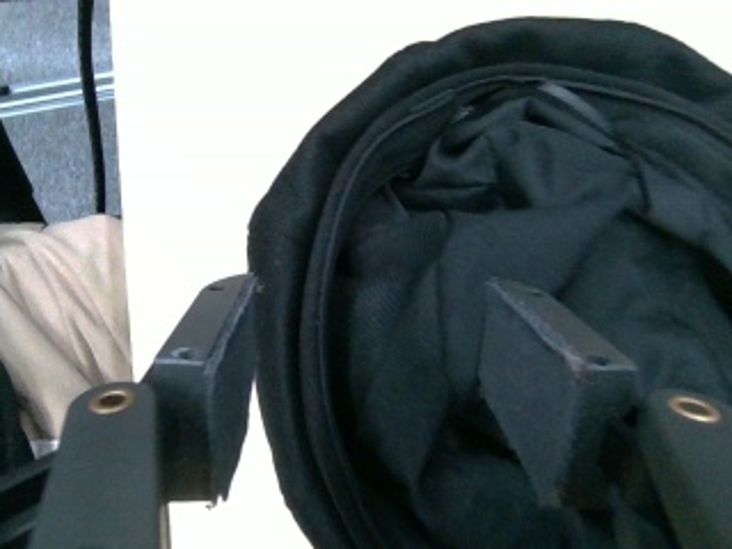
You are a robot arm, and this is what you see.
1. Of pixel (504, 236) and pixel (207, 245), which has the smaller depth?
pixel (504, 236)
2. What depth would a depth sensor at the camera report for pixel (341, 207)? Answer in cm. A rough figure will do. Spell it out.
seventeen centimetres
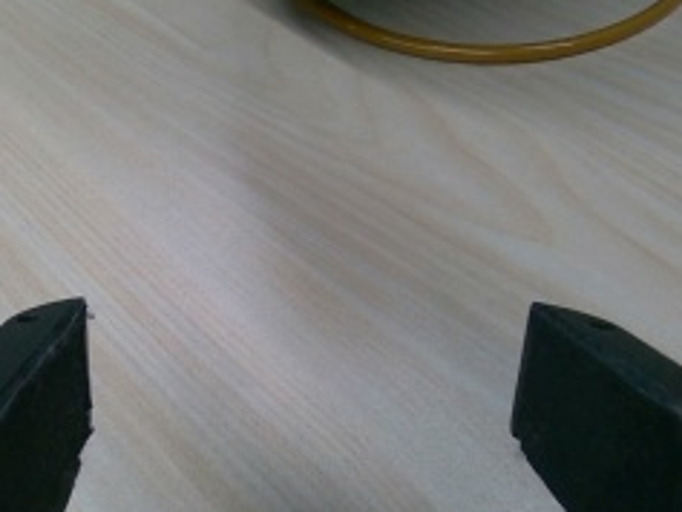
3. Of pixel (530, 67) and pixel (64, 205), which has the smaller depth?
pixel (64, 205)
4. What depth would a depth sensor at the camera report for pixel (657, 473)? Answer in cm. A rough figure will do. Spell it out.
seven centimetres
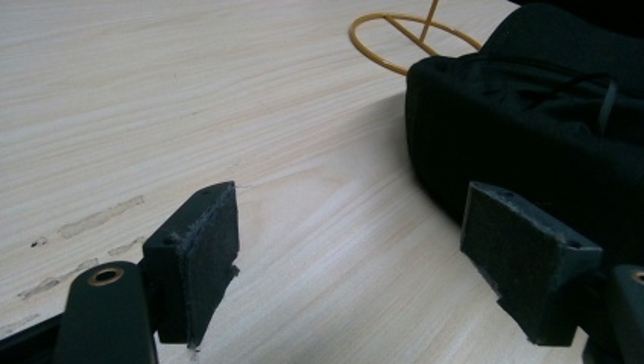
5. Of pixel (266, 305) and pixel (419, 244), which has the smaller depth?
pixel (266, 305)
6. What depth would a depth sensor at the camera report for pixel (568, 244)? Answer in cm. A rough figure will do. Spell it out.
seven centimetres
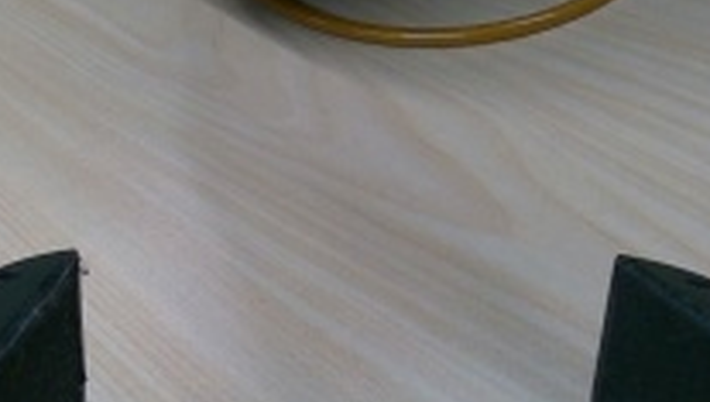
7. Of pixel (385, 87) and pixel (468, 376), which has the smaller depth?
pixel (468, 376)
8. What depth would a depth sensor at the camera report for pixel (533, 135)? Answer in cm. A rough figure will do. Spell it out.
twenty-one centimetres
